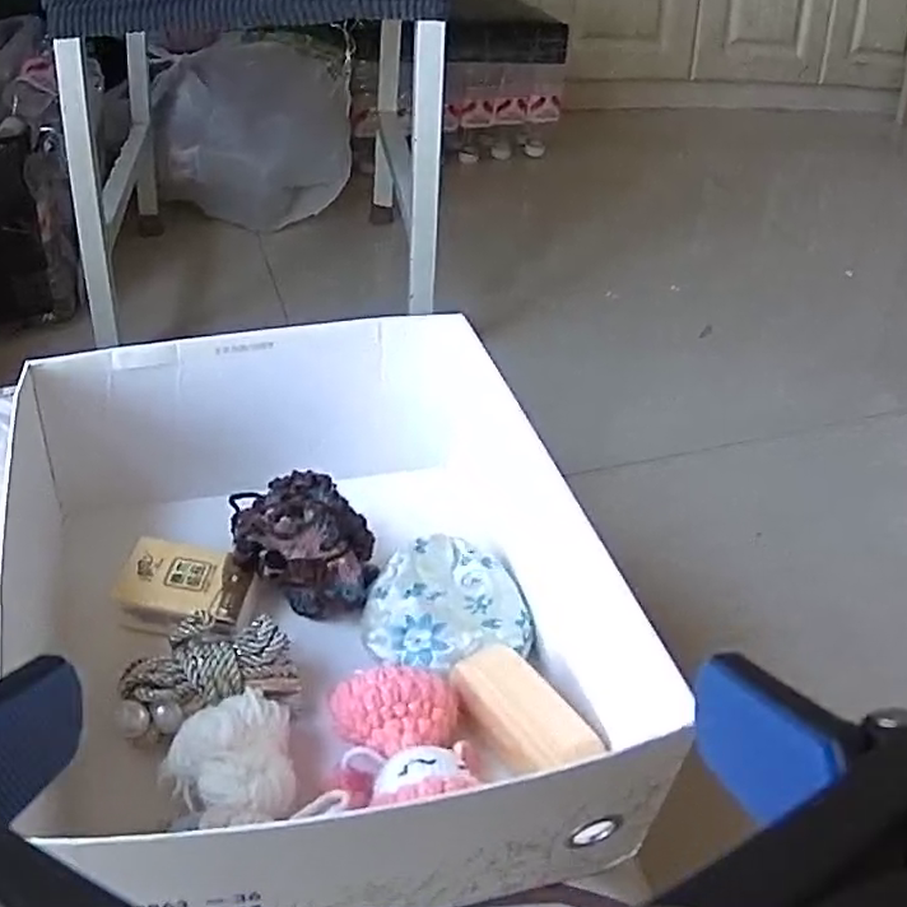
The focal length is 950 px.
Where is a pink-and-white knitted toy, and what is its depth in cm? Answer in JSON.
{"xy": [413, 775], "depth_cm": 38.5}
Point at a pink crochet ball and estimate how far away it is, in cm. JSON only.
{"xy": [392, 706], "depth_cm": 42.2}
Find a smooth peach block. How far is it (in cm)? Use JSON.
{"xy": [528, 722], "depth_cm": 41.9}
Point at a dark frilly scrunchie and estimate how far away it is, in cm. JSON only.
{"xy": [303, 540], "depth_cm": 49.6}
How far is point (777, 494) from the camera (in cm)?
86.6
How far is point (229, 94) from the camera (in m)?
1.207
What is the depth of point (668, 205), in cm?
139.2
